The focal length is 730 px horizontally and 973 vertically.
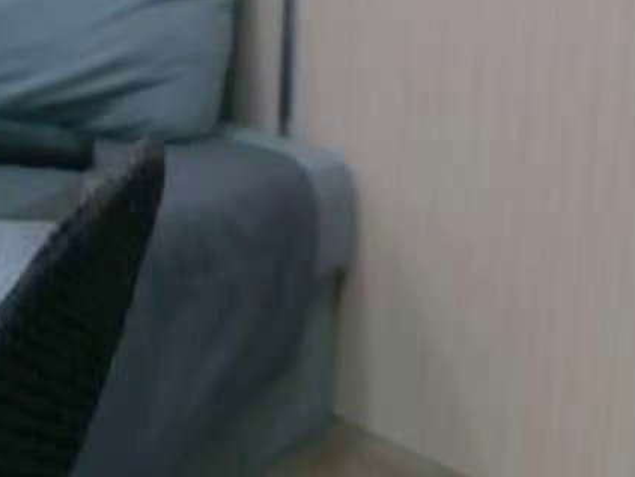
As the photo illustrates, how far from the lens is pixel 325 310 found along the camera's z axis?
3.219 feet

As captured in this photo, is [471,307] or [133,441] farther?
[471,307]

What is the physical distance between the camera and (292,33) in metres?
0.99

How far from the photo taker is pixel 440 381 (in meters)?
0.93

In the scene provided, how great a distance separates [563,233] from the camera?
793mm

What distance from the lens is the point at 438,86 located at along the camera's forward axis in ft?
2.83

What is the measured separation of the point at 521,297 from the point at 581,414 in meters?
0.12

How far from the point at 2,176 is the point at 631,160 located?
633 millimetres

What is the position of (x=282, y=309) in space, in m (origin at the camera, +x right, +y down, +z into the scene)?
(-0.035, 0.058, 0.859)

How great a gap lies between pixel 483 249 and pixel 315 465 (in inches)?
11.31

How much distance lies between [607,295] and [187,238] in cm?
43.9

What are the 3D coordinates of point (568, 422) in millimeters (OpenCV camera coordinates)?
(287, 157, 829)

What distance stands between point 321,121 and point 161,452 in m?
0.40

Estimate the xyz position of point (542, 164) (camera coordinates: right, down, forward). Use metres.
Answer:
(0.252, -0.061, 0.795)

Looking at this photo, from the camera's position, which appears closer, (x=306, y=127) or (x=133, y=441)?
(x=133, y=441)

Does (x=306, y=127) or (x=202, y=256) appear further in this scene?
(x=306, y=127)

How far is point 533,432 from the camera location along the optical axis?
0.86m

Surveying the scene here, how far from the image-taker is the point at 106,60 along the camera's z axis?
2.951 feet

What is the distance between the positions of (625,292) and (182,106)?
0.54 metres

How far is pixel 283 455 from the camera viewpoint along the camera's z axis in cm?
95.1

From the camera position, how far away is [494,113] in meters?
0.82
